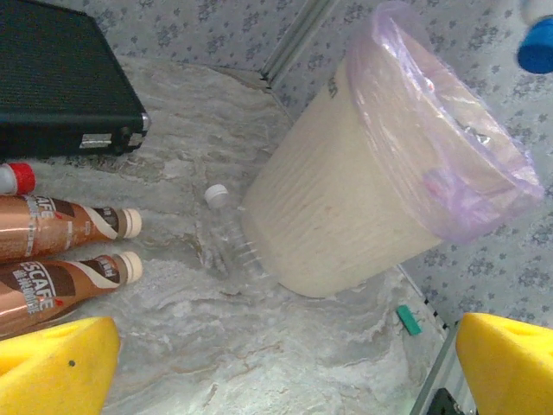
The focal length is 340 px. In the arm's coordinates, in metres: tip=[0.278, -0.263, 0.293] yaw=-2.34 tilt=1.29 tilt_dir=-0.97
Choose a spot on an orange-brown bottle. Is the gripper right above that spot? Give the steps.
Orange-brown bottle: pixel (39, 226)
Going straight down, the gripper lands: below the picture
Gap right in the picture ~ -0.102 m
Gap up in the picture ~ 0.146 m
Picture right, in the arm's axes = (cos(yaw), sin(yaw)) = (cos(-2.34), sin(-2.34)) = (-0.696, -0.718)
Picture up, in the arm's axes = (-sin(yaw), cos(yaw)) = (0.718, -0.696)
Move = gap right * picture right + gap up * picture up = -0.102 * (-0.696, -0.718) + 0.146 * (0.718, -0.696) = (0.176, -0.028) m
New position = tip + move = (0.278, -0.263) + (0.176, -0.028) = (0.454, -0.291) m
Length of the move = sqrt(0.176**2 + (-0.028)**2) = 0.178 m
Lined up (within 0.02 m)? 0.178 >= 0.02, so no
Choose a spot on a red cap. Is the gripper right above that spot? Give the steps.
Red cap: pixel (23, 173)
Going straight down, the gripper lands: below the picture
Gap right in the picture ~ -0.144 m
Gap up in the picture ~ 0.210 m
Picture right, in the arm's axes = (cos(yaw), sin(yaw)) = (cos(-2.34), sin(-2.34)) = (-0.696, -0.718)
Picture up, in the arm's axes = (-sin(yaw), cos(yaw)) = (0.718, -0.696)
Move = gap right * picture right + gap up * picture up = -0.144 * (-0.696, -0.718) + 0.210 * (0.718, -0.696) = (0.251, -0.043) m
New position = tip + move = (0.278, -0.263) + (0.251, -0.043) = (0.529, -0.306) m
Length of the move = sqrt(0.251**2 + (-0.043)**2) = 0.255 m
Lined up (within 0.02 m)? 0.255 >= 0.02, so no
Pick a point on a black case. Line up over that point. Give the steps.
Black case: pixel (70, 101)
Going straight down, the gripper lands: below the picture
Gap right in the picture ~ -0.142 m
Gap up in the picture ~ 0.294 m
Picture right, in the arm's axes = (cos(yaw), sin(yaw)) = (cos(-2.34), sin(-2.34)) = (-0.696, -0.718)
Picture up, in the arm's axes = (-sin(yaw), cos(yaw)) = (0.718, -0.696)
Move = gap right * picture right + gap up * picture up = -0.142 * (-0.696, -0.718) + 0.294 * (0.718, -0.696) = (0.310, -0.103) m
New position = tip + move = (0.278, -0.263) + (0.310, -0.103) = (0.588, -0.366) m
Length of the move = sqrt(0.310**2 + (-0.103)**2) = 0.327 m
Lined up before moving (within 0.02 m)? 0.327 >= 0.02, so no
